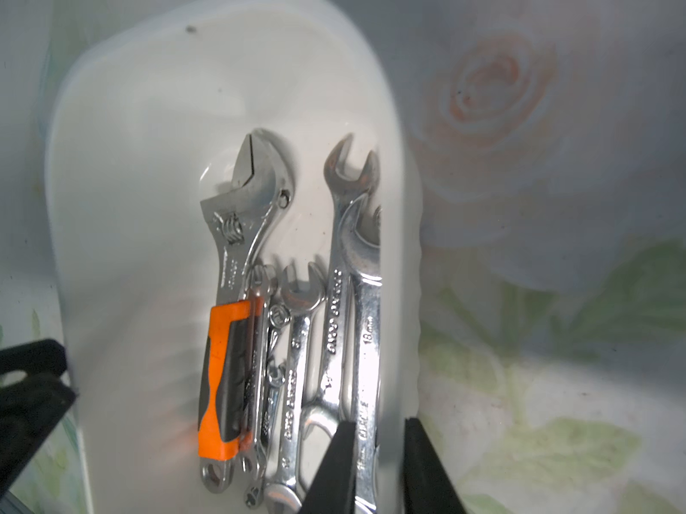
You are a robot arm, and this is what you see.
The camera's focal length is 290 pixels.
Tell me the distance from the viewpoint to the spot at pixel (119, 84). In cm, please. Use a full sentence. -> The spot at pixel (119, 84) has a depth from the camera of 13.2 cm.
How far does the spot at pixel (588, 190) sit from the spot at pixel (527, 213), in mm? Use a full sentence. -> The distance separating the spot at pixel (527, 213) and the spot at pixel (588, 190) is roughly 21 mm.
